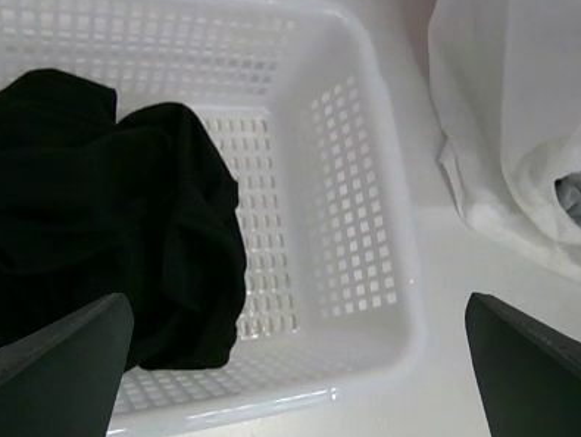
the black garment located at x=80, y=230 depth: 29.9 centimeters
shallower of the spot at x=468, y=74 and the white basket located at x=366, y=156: The white basket located at x=366, y=156
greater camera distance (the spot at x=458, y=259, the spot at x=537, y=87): The spot at x=458, y=259
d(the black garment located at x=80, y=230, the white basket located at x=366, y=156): 19.5 centimeters
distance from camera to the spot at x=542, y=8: 41.8 centimeters
